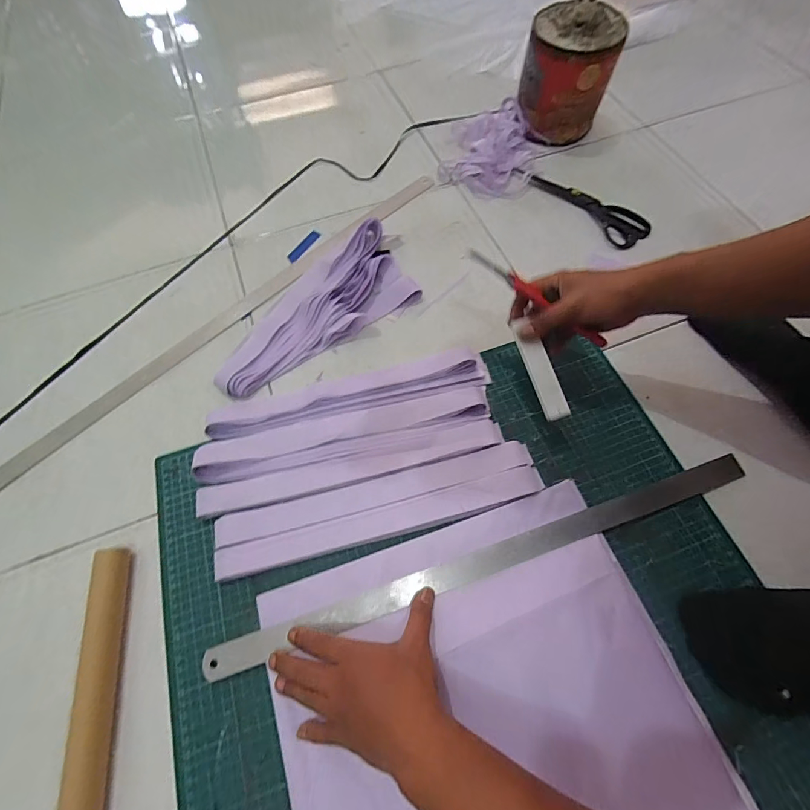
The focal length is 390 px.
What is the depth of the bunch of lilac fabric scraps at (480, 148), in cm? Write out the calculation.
Edges: (507, 98), (507, 196)
Physical size ≈ 17.6 cm
Size in the image = 196 - 98 = 98 px
Distance from the camera = focal length * physical size / size in the image = 390 * 17.6 / 98 = 70.0 cm
